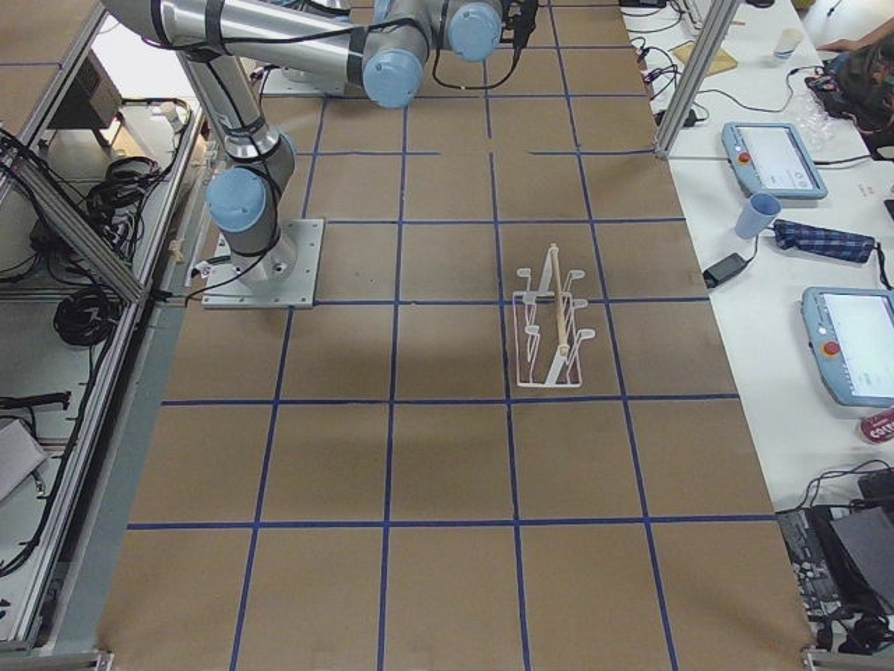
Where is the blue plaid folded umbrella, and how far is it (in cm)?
(792, 236), 132.4 cm
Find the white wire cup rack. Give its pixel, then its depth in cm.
(548, 343), 111.2 cm
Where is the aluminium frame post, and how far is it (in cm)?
(717, 28), 109.9 cm
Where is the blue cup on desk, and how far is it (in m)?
(760, 210), 1.303 m
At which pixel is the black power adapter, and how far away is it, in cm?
(734, 262), 130.0 cm
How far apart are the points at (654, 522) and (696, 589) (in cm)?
12.0
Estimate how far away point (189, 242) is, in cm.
226.2
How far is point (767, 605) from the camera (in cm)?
87.1
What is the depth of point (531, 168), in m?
1.392
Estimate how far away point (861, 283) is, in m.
1.279
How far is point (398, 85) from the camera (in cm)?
71.0
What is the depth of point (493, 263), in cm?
123.1
